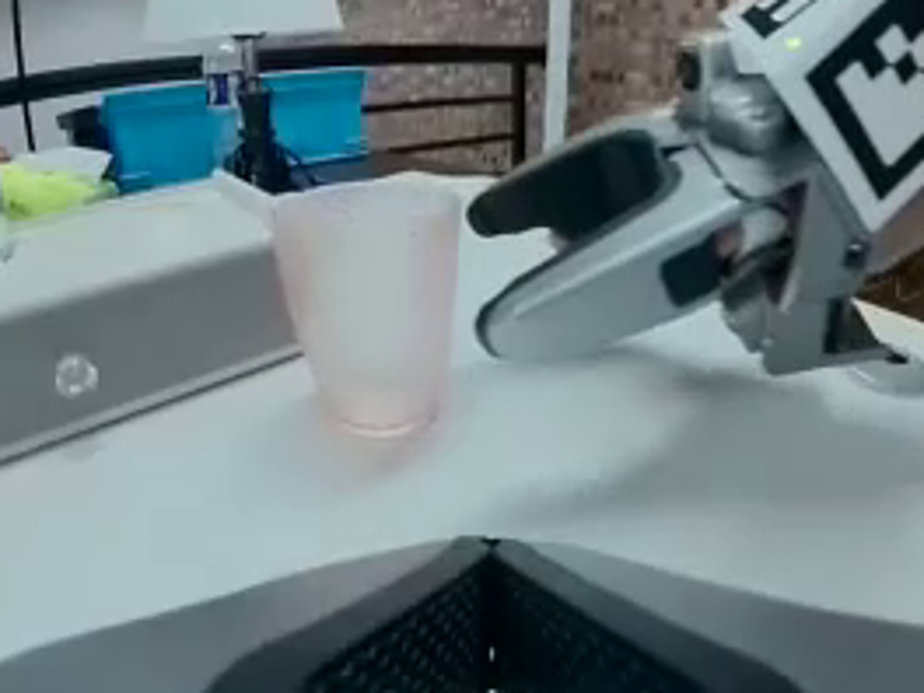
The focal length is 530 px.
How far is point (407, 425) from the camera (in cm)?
23.1
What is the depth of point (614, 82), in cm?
218.7
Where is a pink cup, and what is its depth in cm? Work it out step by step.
Position in the image: (376, 306)
Edges: (293, 323), (452, 298)
Size in pixels = √((452 − 293)² + (323 − 298)²) = 161 px
Physical size ≈ 6.4 cm
Depth = focal length × physical size ÷ size in pixels = 530 × 6.4 ÷ 161 = 21.1 cm
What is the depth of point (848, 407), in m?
0.24
